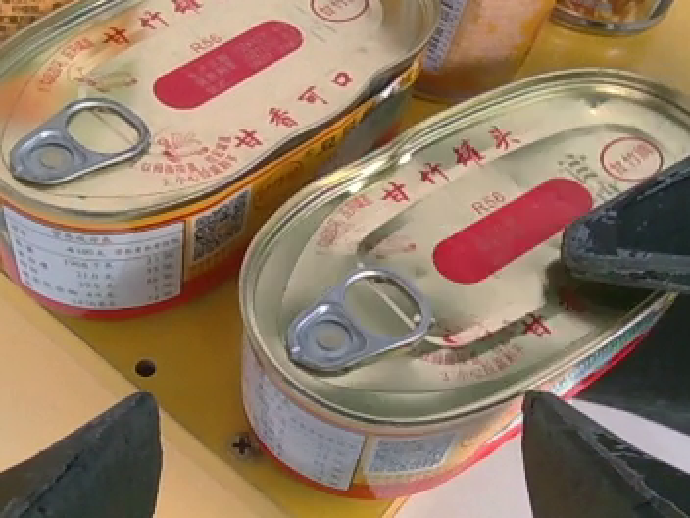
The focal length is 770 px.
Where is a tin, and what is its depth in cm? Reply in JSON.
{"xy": [408, 297], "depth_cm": 16.8}
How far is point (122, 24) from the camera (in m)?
0.201
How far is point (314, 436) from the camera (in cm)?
15.9
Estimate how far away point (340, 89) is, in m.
0.206
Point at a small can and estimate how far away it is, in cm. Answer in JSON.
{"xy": [146, 122], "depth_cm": 18.5}
